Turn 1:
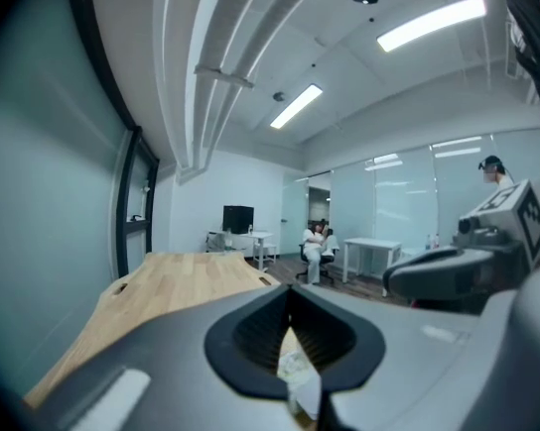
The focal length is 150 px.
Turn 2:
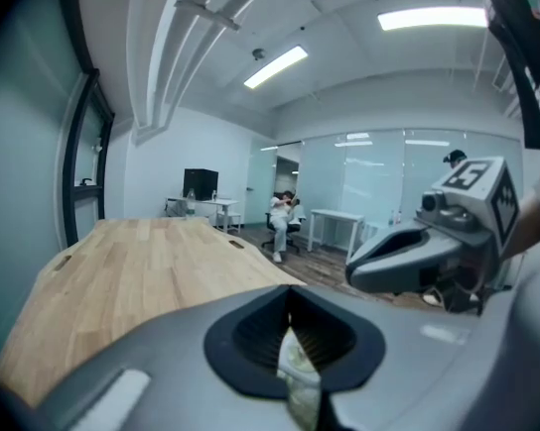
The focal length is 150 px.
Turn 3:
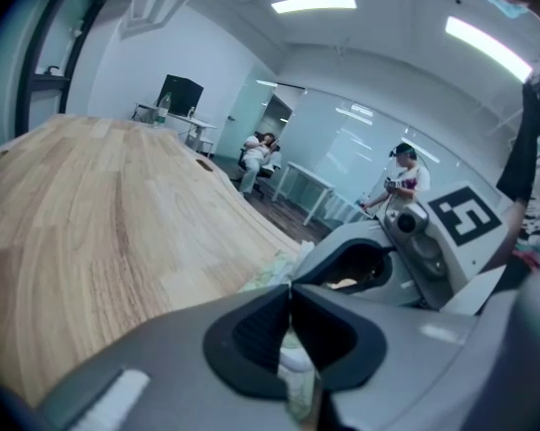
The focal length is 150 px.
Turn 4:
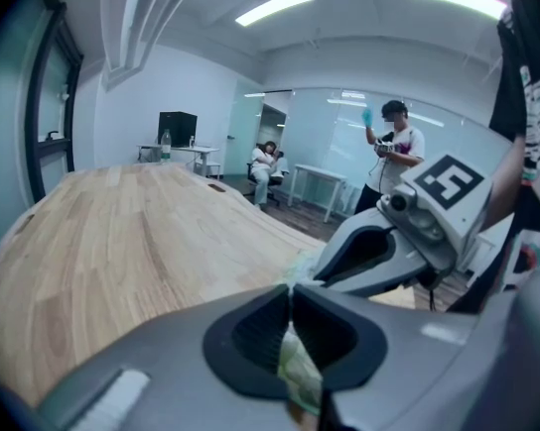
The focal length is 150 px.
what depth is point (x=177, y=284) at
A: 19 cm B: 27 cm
A
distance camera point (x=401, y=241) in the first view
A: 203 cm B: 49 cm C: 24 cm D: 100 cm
A
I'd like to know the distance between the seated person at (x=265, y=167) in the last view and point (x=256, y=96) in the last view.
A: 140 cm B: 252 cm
B
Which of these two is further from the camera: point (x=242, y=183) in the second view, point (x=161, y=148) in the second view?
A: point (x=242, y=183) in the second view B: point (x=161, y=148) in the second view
A
